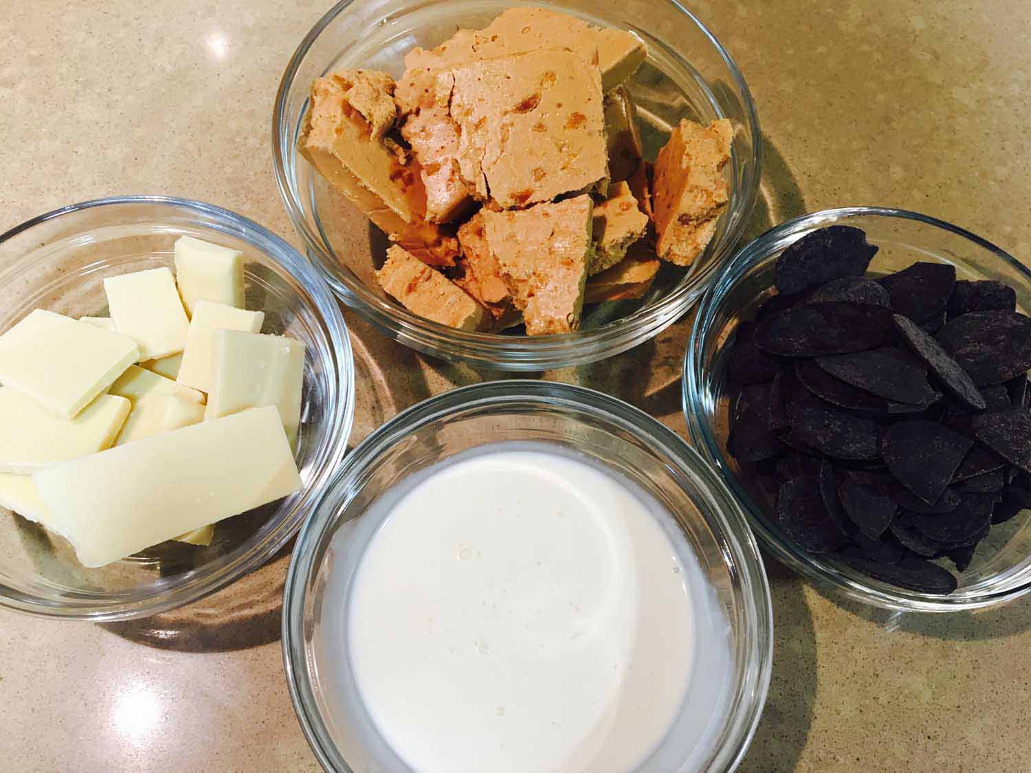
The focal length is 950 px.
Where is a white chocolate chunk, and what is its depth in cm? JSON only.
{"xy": [167, 486], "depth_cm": 21.2}
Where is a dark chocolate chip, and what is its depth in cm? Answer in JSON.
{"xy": [826, 329], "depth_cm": 21.4}
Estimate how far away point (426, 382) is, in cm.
25.5
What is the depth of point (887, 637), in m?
0.24
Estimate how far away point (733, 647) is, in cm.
22.6
